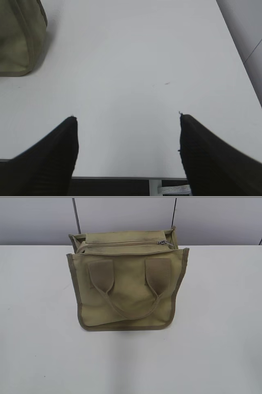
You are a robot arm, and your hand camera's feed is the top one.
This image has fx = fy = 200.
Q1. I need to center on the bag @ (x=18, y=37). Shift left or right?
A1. For the bag @ (x=18, y=37), it's left.

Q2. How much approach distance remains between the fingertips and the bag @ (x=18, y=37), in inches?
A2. That'd be 12 inches.

